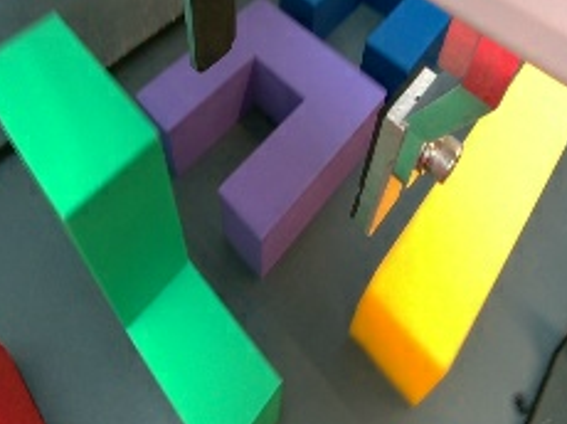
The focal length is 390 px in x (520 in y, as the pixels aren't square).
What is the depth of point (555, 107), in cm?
19.8
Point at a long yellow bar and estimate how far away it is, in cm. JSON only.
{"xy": [415, 319], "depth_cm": 14.8}
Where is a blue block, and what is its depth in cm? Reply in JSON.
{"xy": [412, 35], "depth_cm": 23.5}
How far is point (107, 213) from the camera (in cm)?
10.6
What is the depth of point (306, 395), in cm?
17.2
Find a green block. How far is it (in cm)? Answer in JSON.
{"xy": [94, 154], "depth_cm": 10.4}
